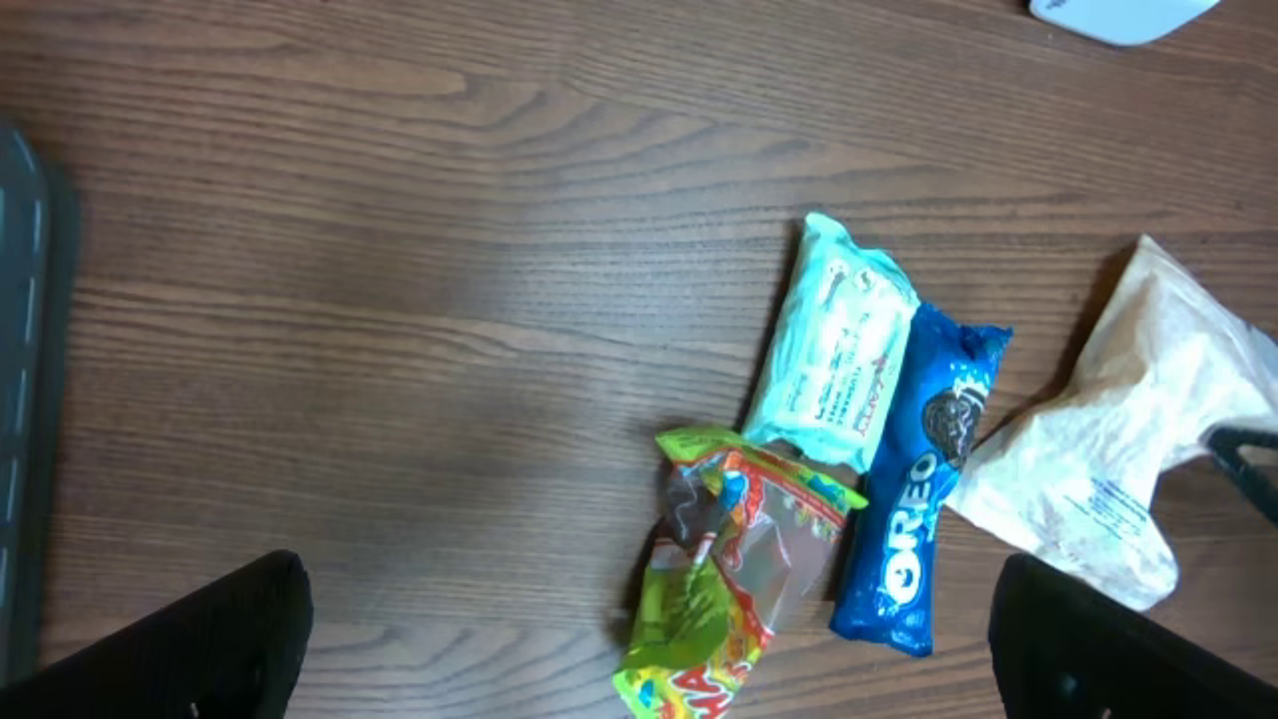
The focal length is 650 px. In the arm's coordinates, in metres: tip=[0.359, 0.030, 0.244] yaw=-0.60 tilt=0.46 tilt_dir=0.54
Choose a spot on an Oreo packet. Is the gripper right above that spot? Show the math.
Oreo packet: pixel (955, 350)
Going straight down, the gripper lands at: (542, 406)
Gap right in the image ≈ 0.215 m
Gap up in the image ≈ 0.033 m
Image right, in the arm's axes = (cos(yaw), sin(yaw)) = (cos(-0.60), sin(-0.60)) = (0.825, -0.565)
Image up, in the arm's axes = (-sin(yaw), cos(yaw)) = (0.565, 0.825)
Move = gap right × image right + gap up × image up = 0.215 × (0.825, -0.565) + 0.033 × (0.565, 0.825) = (0.196, -0.094) m
Goal = tip + move = (0.359, 0.030) + (0.196, -0.094) = (0.555, -0.064) m
Length of the move = √(0.196² + (-0.094)²) = 0.217 m
Lined up (within 0.02 m)? 0.217 ≥ 0.02, so no
